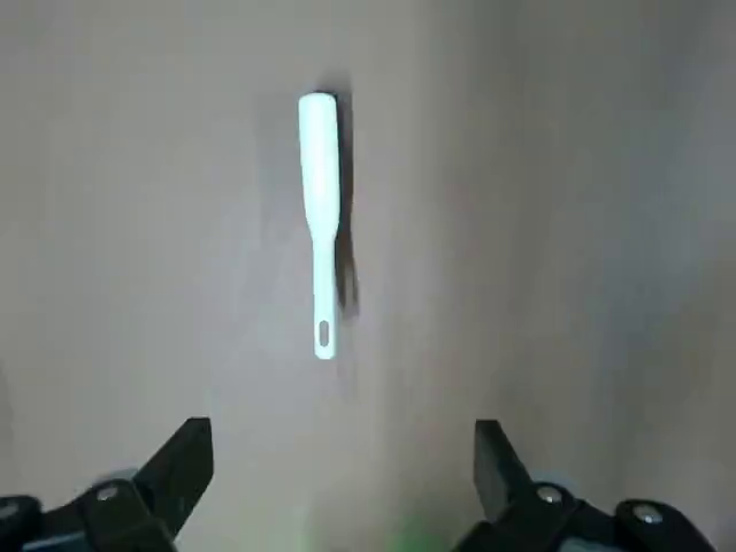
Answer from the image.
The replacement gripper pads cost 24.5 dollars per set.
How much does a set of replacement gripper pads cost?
A set of replacement gripper pads costs 24.5 dollars.
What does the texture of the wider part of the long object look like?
It looks smooth and plain, with no visible pattern.
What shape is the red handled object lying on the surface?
It's white, not red, and long and narrow.
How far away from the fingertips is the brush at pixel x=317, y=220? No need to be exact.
346 mm
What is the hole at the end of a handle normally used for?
Hanging it up.
